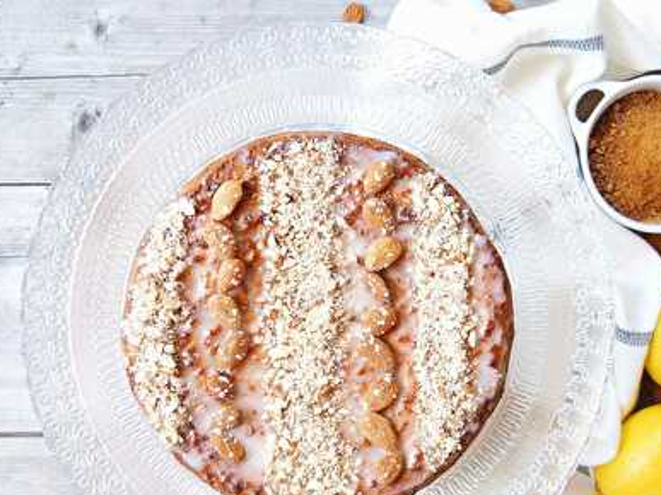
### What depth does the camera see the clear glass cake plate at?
approx. 91.9 cm

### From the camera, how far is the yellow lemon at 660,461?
approx. 89.4 cm

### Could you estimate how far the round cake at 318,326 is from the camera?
approx. 83.6 cm

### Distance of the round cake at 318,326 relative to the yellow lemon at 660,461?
approx. 21.6 cm

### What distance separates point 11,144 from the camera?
approx. 95.9 cm

